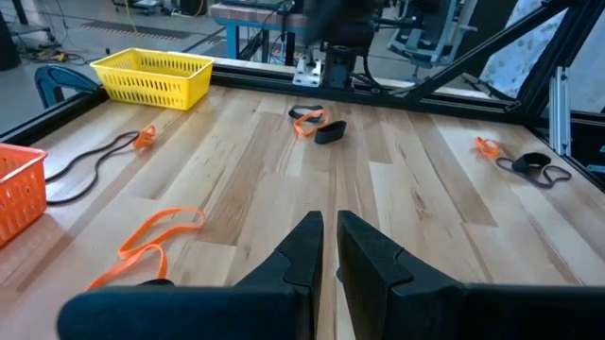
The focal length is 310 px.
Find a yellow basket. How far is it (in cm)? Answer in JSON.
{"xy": [156, 78], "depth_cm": 44.2}
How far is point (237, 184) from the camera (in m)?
0.339
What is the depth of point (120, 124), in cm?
42.1
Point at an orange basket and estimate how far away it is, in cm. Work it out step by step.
Location: (22, 166)
Opposite edges: (23, 147), (23, 229)
Apparent span = 229 - 147 = 82 px
True span ≈ 6.9 cm
Depth = focal length × true span / apparent span = 310 × 6.9 / 82 = 26.1 cm
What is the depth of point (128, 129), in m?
0.411
